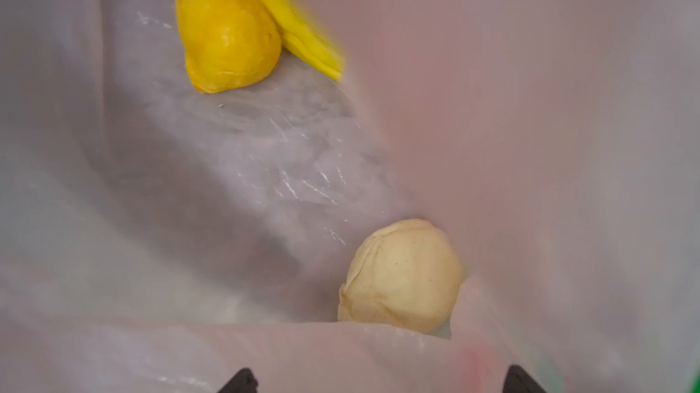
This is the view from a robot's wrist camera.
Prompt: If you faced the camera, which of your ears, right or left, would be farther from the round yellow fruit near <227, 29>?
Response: left

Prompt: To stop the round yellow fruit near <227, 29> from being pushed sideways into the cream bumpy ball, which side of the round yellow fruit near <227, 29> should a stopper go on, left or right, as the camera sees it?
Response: right

